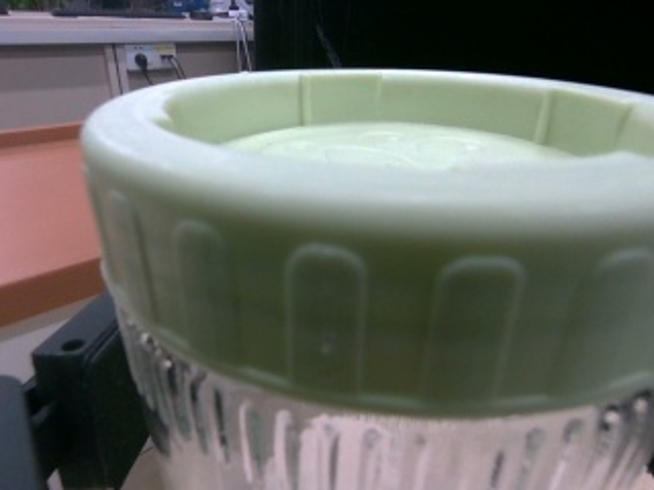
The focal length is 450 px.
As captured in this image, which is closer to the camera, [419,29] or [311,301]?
[311,301]

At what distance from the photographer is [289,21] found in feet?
4.524

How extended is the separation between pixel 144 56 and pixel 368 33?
72.3 cm

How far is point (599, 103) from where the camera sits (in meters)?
0.092

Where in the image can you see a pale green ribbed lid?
[422, 233]

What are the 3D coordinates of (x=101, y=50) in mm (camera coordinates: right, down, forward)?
(-684, -592, 1345)

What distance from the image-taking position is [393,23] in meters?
1.226

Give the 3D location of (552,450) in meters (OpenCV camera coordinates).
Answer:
(0.028, 0.026, 0.055)

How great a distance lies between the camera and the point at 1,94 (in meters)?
1.242

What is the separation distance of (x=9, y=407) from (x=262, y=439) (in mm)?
35

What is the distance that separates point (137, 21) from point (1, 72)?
1.465 feet

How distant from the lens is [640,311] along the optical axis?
47 millimetres

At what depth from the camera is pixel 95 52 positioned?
133.7 cm

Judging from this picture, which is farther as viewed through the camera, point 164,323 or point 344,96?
point 344,96

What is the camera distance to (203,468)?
0.066 metres

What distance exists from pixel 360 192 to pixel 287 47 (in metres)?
1.513

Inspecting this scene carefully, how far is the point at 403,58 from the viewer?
4.057 ft

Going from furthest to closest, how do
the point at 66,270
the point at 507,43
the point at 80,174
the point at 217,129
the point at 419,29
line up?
the point at 419,29, the point at 507,43, the point at 80,174, the point at 66,270, the point at 217,129
